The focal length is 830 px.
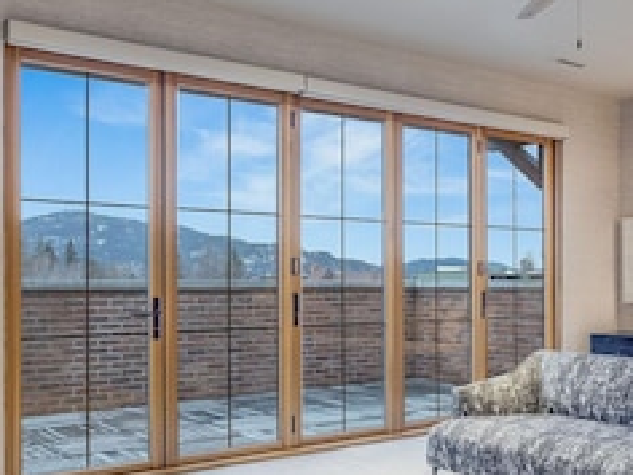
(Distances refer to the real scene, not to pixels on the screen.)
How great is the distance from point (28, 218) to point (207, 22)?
159cm

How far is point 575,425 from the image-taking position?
13.2 feet

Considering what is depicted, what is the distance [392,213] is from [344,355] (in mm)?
1094

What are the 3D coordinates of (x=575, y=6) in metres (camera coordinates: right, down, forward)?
(1.55, -1.37, 4.91)

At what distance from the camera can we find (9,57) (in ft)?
15.4

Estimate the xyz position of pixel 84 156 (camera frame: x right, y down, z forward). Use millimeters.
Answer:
(-1276, -432, 4936)

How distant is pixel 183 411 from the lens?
16.7ft

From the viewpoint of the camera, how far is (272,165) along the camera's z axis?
18.2 feet

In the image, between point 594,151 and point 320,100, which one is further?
point 594,151

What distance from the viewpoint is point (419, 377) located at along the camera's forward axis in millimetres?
6143

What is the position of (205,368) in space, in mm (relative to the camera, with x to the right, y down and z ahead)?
(-668, 825, 5189)

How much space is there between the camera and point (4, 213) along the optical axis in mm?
4621

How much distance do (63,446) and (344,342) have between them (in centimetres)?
196

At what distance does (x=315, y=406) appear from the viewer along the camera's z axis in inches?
222

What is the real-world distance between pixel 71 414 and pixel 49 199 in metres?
1.19

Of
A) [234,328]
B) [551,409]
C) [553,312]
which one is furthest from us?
[553,312]

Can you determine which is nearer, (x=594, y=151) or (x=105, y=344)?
(x=105, y=344)

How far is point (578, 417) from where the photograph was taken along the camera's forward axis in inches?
167

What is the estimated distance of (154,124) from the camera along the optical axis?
16.8 ft

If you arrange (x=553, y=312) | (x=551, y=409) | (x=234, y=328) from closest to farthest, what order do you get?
(x=551, y=409), (x=234, y=328), (x=553, y=312)

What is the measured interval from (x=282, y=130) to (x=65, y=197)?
1463 millimetres

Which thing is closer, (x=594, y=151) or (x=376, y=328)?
(x=376, y=328)

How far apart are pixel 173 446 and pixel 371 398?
154cm
